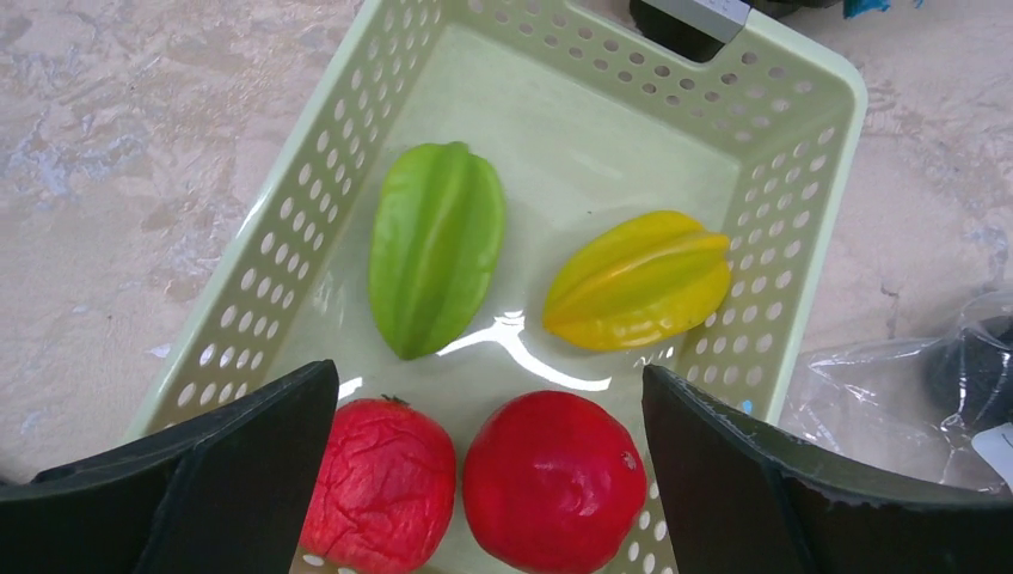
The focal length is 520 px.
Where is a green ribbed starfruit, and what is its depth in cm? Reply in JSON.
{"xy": [436, 245], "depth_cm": 21.6}
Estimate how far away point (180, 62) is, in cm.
26.5
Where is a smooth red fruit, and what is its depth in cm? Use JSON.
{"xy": [551, 480], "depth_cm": 17.0}
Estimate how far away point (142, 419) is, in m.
0.163
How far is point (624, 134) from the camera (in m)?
0.297
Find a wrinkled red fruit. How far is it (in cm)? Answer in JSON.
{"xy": [381, 484], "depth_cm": 19.0}
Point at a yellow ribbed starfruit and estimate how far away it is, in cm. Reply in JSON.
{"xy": [638, 281], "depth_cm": 22.9}
